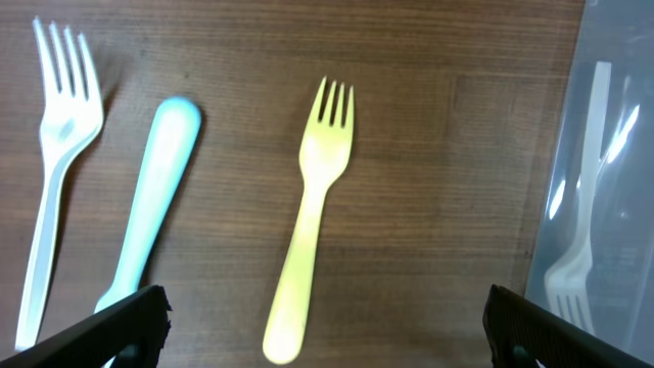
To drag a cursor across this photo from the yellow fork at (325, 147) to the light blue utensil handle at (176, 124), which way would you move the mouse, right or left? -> left
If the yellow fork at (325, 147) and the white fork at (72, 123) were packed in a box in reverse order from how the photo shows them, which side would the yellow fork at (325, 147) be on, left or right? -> left
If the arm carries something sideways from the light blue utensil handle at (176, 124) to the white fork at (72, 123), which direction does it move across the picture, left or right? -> left
